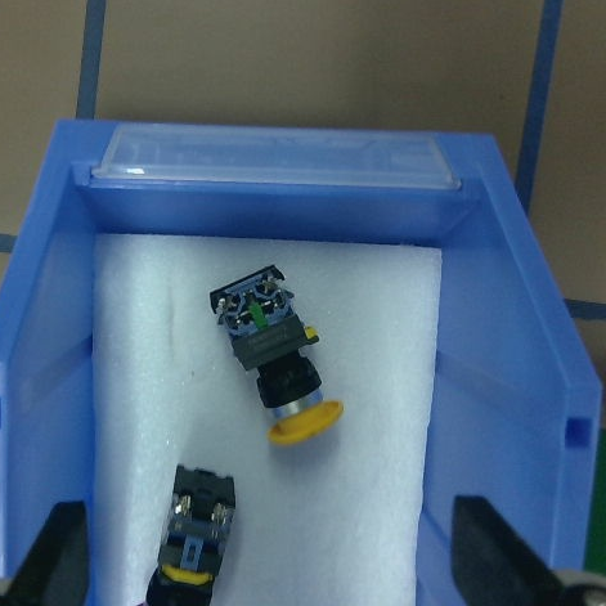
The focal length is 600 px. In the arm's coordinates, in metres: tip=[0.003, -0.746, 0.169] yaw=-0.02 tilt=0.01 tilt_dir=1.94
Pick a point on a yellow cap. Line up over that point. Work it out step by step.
Yellow cap: pixel (310, 422)
Going straight down, the gripper lands at: (244, 389)
Gap right in the image ≈ 0.029 m
Gap up in the image ≈ -0.009 m
Image right, in the arm's axes = (cos(yaw), sin(yaw)) = (cos(-0.02), sin(-0.02)) = (1.000, -0.020)
Image up, in the arm's axes = (-sin(yaw), cos(yaw)) = (0.020, 1.000)
Move = gap right × image right + gap up × image up = 0.029 × (1.000, -0.020) + (-0.009) × (0.020, 1.000) = (0.029, -0.010) m
Goal = tip + move = (0.003, -0.746) + (0.029, -0.010) = (0.032, -0.756) m
Distance to move = √(0.029² + (-0.010)²) = 0.031 m
Already lined up (within 0.02 m)? 0.031 ≥ 0.02, so no
